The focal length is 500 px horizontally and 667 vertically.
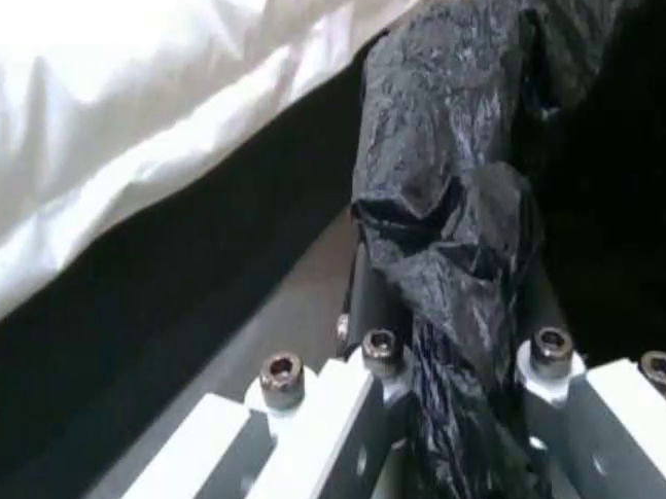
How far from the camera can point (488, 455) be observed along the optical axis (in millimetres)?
86

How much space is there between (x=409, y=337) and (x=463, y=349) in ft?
0.047

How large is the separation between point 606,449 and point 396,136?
6.2cm

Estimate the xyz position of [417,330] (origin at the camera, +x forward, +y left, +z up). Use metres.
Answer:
(0.098, -0.017, -0.012)

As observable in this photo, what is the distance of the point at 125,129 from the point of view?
0.308m

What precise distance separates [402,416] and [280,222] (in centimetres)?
40.2

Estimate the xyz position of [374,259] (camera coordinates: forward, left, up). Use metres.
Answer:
(0.106, -0.009, -0.002)

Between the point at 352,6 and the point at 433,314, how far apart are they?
0.412 m

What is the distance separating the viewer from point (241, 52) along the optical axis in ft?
1.208

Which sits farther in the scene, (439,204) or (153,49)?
(153,49)

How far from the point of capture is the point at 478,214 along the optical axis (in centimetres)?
9.9

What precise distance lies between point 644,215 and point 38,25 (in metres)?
0.293

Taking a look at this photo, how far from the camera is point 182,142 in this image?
1.124 ft

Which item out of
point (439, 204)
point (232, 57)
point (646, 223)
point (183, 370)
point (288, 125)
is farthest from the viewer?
point (288, 125)

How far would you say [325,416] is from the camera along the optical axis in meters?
0.083

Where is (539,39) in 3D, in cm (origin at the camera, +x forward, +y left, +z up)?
(11.8, -5.1, 3.9)

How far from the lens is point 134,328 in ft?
1.225

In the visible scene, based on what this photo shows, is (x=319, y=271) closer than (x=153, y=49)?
No

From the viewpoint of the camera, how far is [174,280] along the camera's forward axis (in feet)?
1.302

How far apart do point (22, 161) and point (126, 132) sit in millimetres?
57

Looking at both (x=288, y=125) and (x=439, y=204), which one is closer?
(x=439, y=204)

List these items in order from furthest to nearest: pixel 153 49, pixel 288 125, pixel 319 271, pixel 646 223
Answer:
pixel 319 271 → pixel 288 125 → pixel 153 49 → pixel 646 223

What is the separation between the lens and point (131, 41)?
30.1cm
